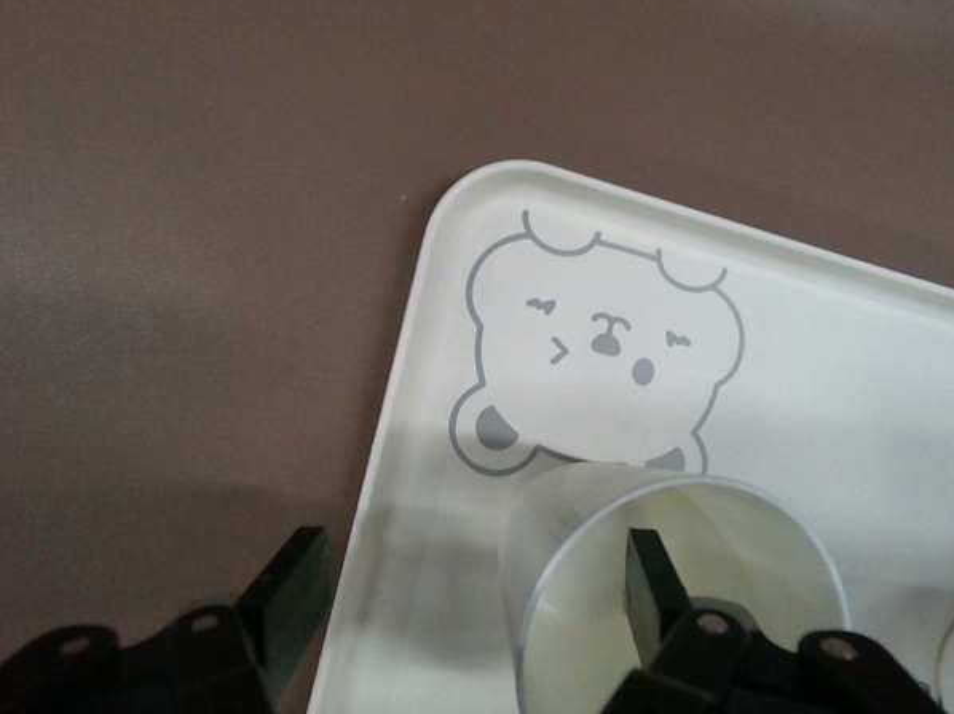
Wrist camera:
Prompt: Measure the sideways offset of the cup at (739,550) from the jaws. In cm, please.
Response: 7.4cm right

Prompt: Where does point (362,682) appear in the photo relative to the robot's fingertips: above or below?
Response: below

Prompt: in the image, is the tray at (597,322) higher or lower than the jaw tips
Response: higher

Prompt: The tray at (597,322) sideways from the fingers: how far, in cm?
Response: 3.9cm right

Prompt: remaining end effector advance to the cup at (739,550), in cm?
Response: 1.2cm

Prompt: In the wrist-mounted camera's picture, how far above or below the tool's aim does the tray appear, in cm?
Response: 6.3cm up

